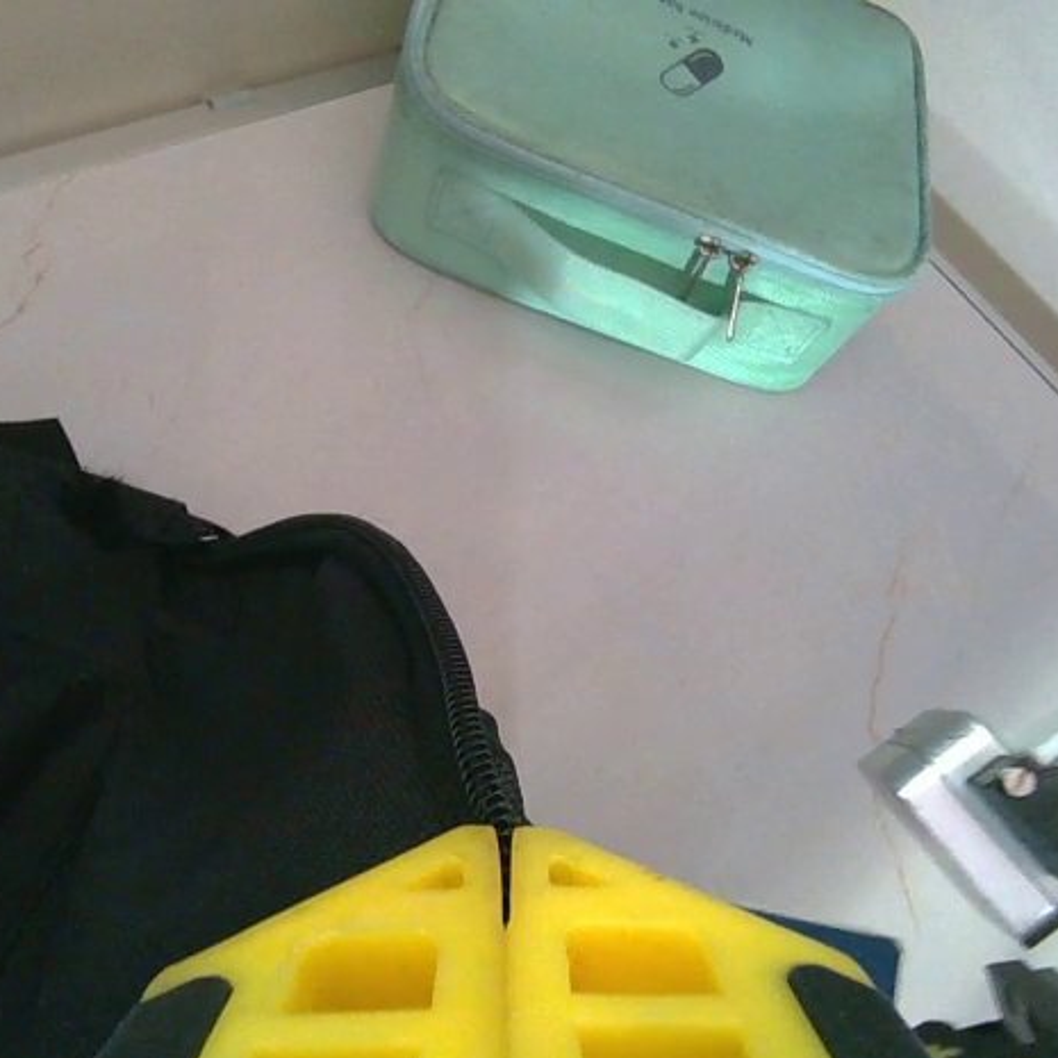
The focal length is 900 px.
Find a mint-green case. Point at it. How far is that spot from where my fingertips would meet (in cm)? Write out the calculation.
Where the fingertips would meet: at (511, 873), depth ~ 9.3 cm
Mint-green case: at (688, 180), depth ~ 38.2 cm
Forward = object depth - fingertip depth = 38.2 - 9.3 = 28.9 cm
Right of the fingertips ~ 8.1 cm
Down from the fingertips ~ -18.9 cm
Total distance = sqrt(forward**2 + right**2 + down**2) = sqrt(28.9**2 + 8.1**2 + (-18.9)**2) = 35.5 cm
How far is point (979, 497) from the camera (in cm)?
47.5
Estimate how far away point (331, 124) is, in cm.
46.4
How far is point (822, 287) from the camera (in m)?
0.391
